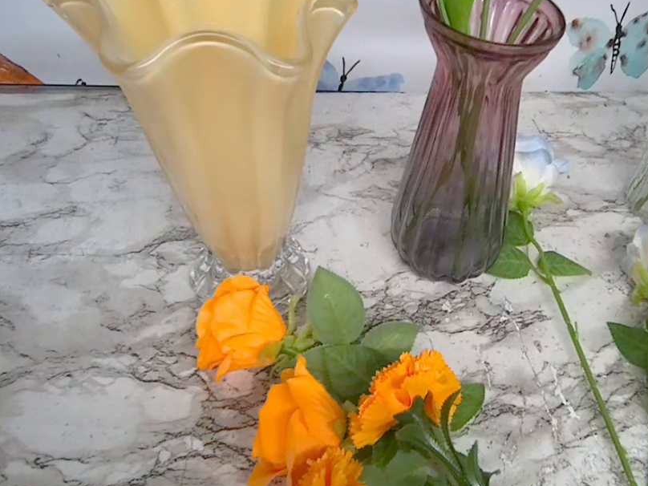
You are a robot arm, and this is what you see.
Question: I'm trying to figure out if the spot at [242, 403] or the spot at [160, 196] is closer to the camera. Which?
Answer: The spot at [242, 403], it seems.

Question: Range to the spot at [23, 305]?
Answer: Looks like 457 millimeters.

Question: Would you say the spot at [176, 290] sits under 1100 millimeters away from the camera? Write 1 for yes and 0 for no.
Answer: 1

Question: Roughly how far is the spot at [242, 403] from the spot at [160, 196] in the actual scene?
Answer: Around 215 millimeters, point to point.

Question: Estimate depth: the spot at [49, 220].
Answer: Depth: 512 millimeters.

Question: How far is the spot at [168, 316] from me, looking through this camera?
Answer: Its depth is about 447 millimeters.

Question: What's the camera's distance to the spot at [504, 307]?
Answer: Somewhere near 442 millimeters.

